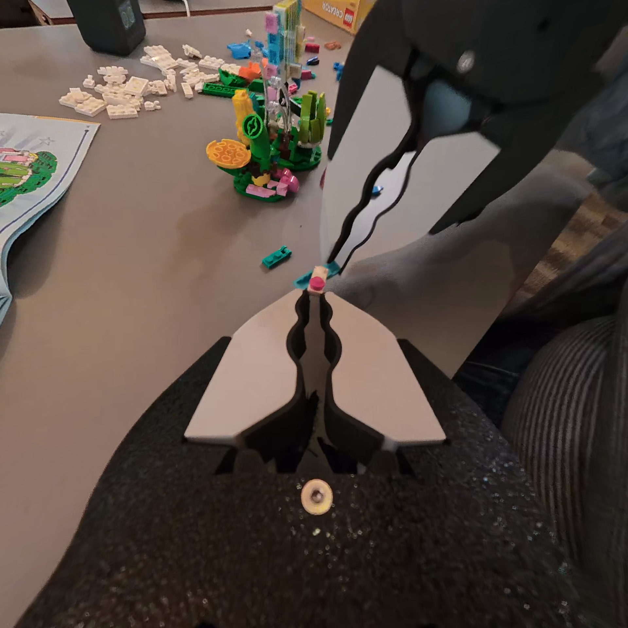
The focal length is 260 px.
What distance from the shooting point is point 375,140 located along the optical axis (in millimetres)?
123

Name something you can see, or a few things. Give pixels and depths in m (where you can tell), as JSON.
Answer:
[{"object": "dark speaker", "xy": [108, 24], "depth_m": 0.282}, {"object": "magenta round stud", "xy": [316, 282], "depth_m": 0.131}, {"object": "colourful plant build", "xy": [271, 146]}, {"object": "open instruction booklet", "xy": [34, 163], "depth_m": 0.206}, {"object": "yellow box", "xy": [336, 13], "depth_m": 0.460}, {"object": "grey table", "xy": [153, 254], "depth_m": 0.182}]

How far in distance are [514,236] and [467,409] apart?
0.257 metres

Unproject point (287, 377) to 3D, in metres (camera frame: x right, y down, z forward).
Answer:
(-0.008, 0.019, 0.079)

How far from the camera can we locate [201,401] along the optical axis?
72 mm

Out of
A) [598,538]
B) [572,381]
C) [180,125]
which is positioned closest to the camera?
[598,538]

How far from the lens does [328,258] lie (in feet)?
0.521

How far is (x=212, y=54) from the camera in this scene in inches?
13.55

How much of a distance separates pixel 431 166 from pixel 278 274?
0.113m

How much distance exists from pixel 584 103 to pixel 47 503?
0.865ft

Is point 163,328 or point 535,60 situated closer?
point 535,60

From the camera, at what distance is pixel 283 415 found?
0.224 ft

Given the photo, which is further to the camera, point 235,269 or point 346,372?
point 235,269

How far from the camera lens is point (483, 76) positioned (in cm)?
9.9

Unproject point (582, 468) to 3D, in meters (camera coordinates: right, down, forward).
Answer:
(0.147, 0.085, 0.144)

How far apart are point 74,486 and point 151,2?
0.628 metres

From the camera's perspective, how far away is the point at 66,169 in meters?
0.207

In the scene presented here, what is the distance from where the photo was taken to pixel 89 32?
0.288 meters
